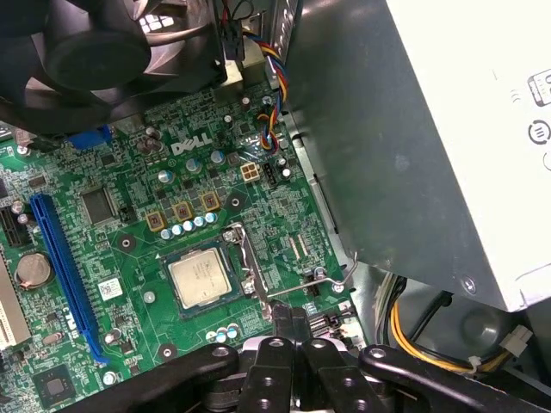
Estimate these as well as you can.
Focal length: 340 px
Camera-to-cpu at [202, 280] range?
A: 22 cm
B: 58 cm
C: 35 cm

A

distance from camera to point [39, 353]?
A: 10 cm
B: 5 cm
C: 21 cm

C

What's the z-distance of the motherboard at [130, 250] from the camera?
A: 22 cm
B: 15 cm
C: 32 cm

A

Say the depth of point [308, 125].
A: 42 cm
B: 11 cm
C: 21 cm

C

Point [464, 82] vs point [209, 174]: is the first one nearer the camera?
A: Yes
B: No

A

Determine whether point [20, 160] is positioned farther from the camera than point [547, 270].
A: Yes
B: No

A

